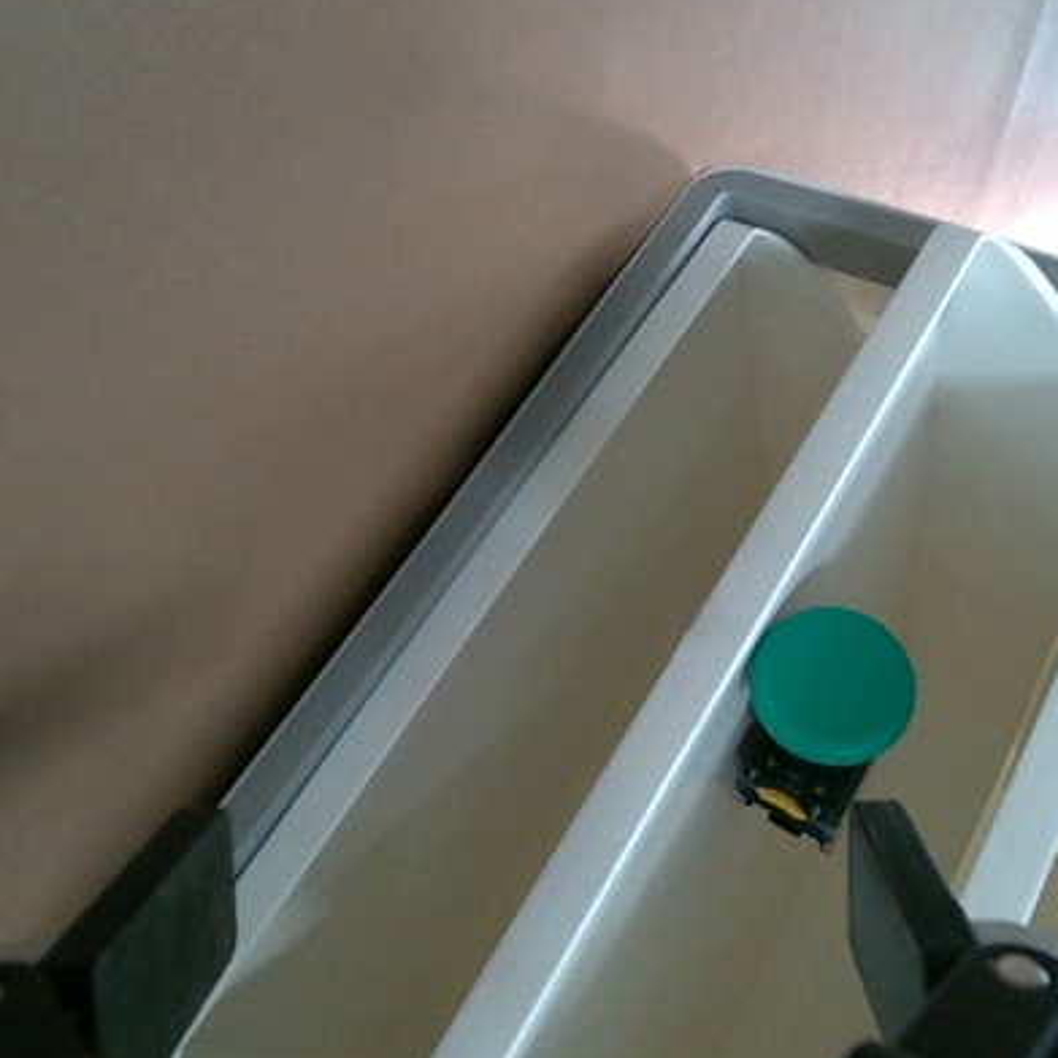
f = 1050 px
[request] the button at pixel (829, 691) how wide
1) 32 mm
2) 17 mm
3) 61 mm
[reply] 1
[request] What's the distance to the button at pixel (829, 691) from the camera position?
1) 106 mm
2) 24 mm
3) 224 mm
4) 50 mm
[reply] 3
